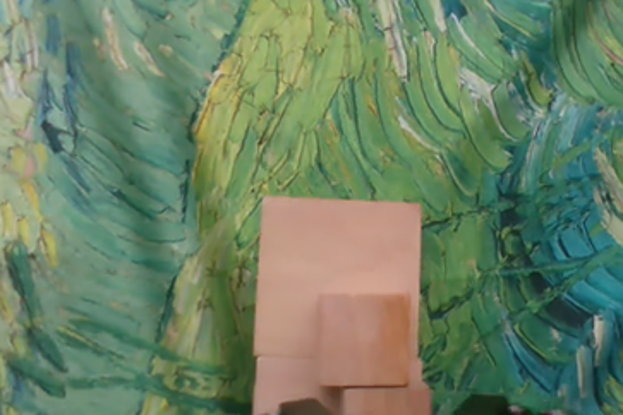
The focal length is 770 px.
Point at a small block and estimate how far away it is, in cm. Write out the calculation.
Position in the image: (364, 348)
Endpoints: (365, 295), (365, 386)
Apparent span = 386 - 295 = 91 px
Actual span ≈ 3.0 cm
Distance from the camera = focal length × actual span / apparent span = 770 × 3.0 / 91 = 25.4 cm
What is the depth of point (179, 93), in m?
0.35
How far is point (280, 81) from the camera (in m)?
0.36
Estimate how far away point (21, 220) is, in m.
0.34
